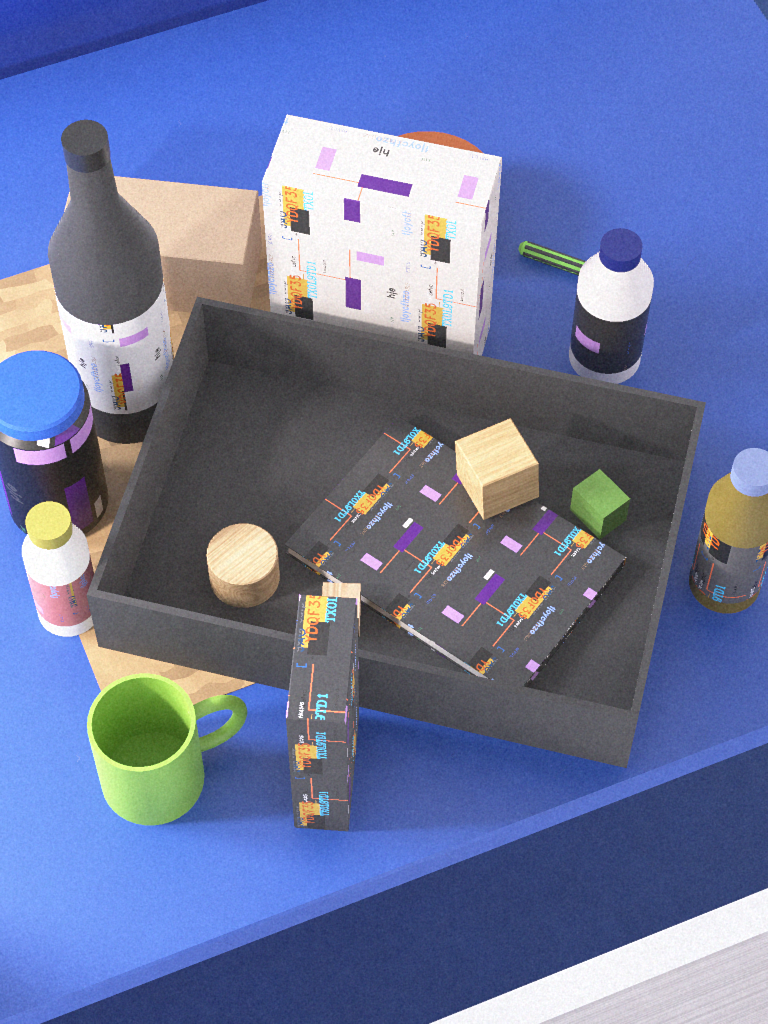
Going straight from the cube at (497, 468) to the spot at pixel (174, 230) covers 0.3 meters.
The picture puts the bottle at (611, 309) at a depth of 1.6 meters.
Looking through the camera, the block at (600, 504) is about 1.6 meters away.
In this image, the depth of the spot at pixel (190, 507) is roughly 1.6 meters.
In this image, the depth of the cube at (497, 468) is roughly 1.6 meters.
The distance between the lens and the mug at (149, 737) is 1.5 meters.
